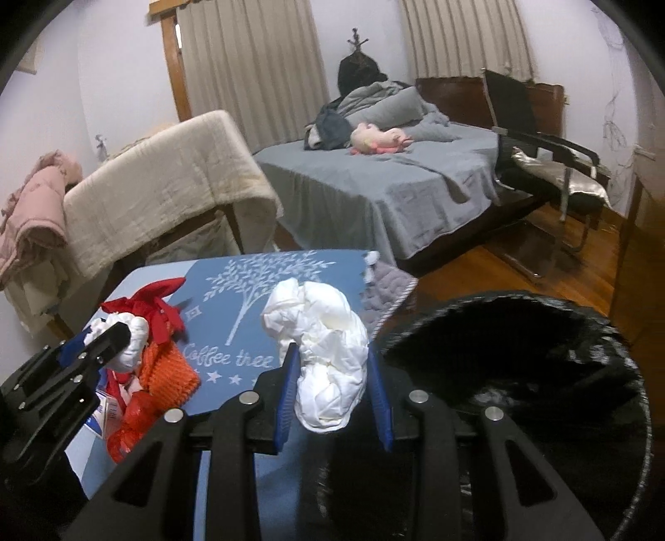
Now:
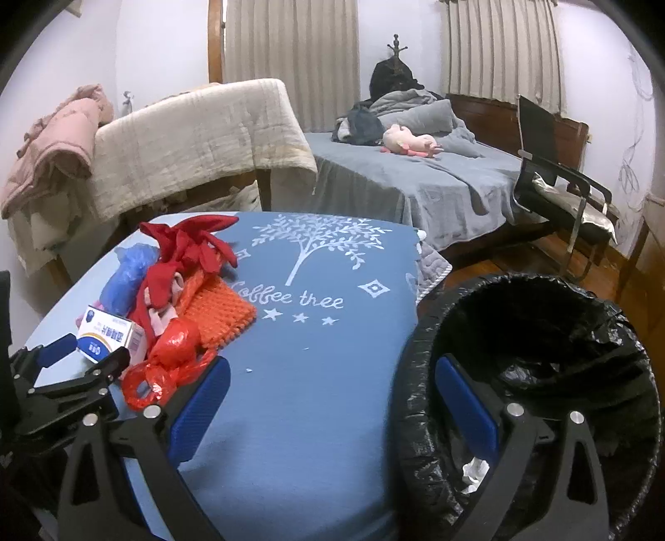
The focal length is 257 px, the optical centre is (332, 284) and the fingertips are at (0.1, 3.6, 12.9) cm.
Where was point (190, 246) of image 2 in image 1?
[145, 316]
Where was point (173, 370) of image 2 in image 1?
[141, 433]
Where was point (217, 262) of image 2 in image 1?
[167, 331]
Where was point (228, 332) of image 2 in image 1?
[179, 398]
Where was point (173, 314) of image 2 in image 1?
[136, 385]
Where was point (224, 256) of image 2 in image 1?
[172, 324]
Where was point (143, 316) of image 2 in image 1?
[114, 389]
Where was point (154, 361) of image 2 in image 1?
[126, 427]
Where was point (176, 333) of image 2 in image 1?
[135, 406]
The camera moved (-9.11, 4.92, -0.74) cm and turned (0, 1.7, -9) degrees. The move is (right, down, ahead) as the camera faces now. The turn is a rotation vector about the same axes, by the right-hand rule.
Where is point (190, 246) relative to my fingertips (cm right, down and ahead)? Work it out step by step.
Match in image 1: (145, 316)
Lens distortion: too large to triangulate
Depth: about 27.6 cm
Right of the camera: about -17.4 cm
Down from the camera: about -4.6 cm
Offset = (right, down, depth) - fingertips = (-17.4, -4.6, 27.6) - (0.1, 3.6, 12.9) = (-17.5, -8.2, 14.7) cm
Is that point where the fingertips would close? no
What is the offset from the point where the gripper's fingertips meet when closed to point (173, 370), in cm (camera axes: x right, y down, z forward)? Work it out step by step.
Match in image 1: (141, 433)
Lens distortion: too large to triangulate
Depth: about 17.1 cm
Right of the camera: about -13.0 cm
Down from the camera: about 7.1 cm
Offset = (right, down, depth) - fingertips = (-13.0, 7.1, 17.1) - (0.1, 3.6, 12.9) = (-13.1, 3.5, 4.2) cm
Is that point where the fingertips would close? no
